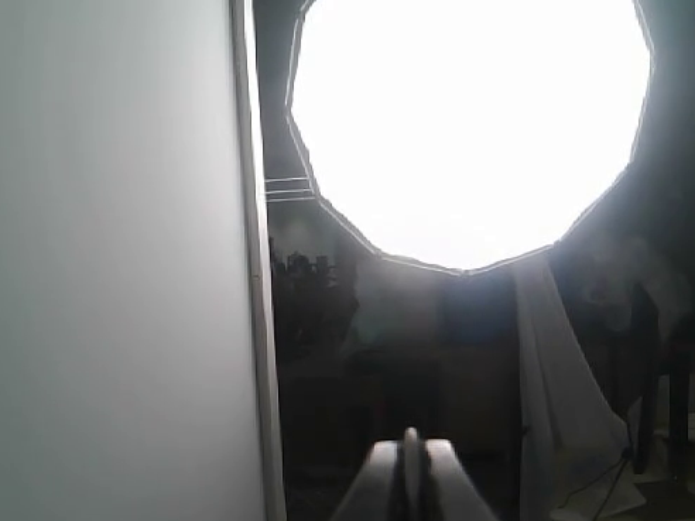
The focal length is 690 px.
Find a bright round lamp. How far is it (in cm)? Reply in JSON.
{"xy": [469, 127], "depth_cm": 178.1}
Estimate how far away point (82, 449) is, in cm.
90.3
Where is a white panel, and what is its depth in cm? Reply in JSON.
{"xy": [95, 339], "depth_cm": 93.3}
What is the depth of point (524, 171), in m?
1.766
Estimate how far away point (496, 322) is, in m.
2.582
